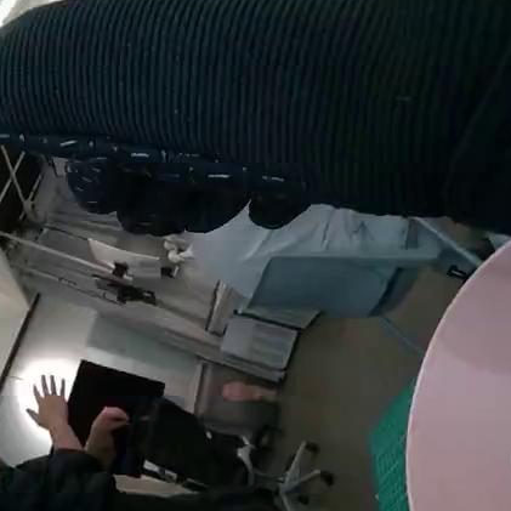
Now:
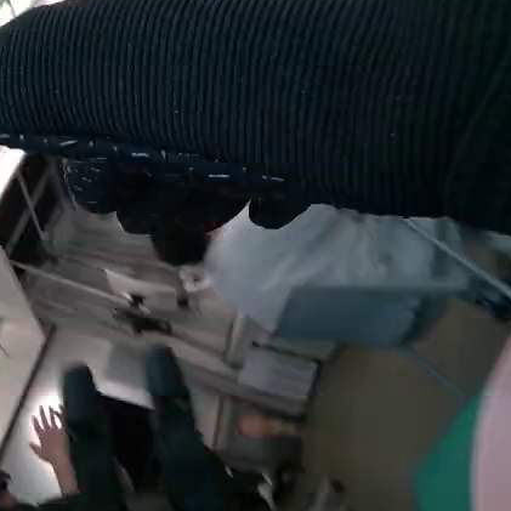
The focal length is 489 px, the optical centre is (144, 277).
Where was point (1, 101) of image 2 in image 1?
on the gripper
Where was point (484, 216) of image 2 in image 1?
on the gripper
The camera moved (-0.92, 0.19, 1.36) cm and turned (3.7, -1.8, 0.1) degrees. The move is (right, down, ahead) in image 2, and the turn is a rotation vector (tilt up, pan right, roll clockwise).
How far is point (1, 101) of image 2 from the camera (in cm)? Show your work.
Same point in image 1: it moves with the camera, so can't triangulate
Estimated depth: about 7.9 cm
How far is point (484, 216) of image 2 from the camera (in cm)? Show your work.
Same point in image 1: it moves with the camera, so can't triangulate
Estimated depth: about 6.3 cm
